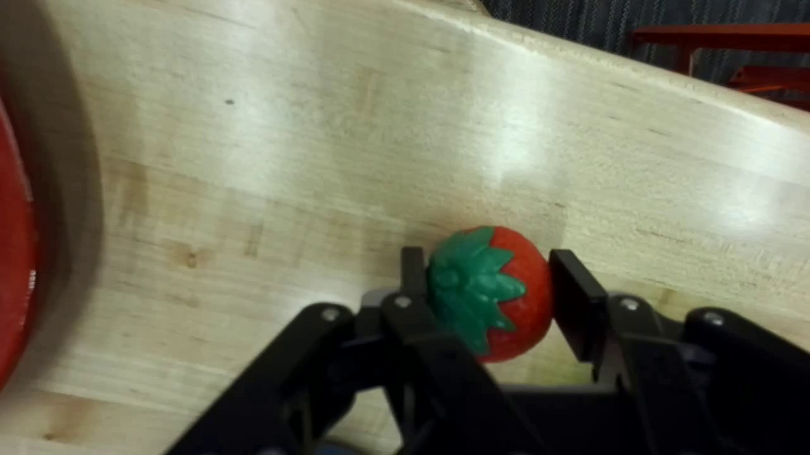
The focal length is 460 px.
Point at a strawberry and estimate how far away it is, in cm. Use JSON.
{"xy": [488, 270], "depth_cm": 13.9}
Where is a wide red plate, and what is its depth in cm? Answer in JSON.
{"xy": [18, 234], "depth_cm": 14.6}
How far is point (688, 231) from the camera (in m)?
0.18
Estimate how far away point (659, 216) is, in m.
0.17
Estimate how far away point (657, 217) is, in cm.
17.6
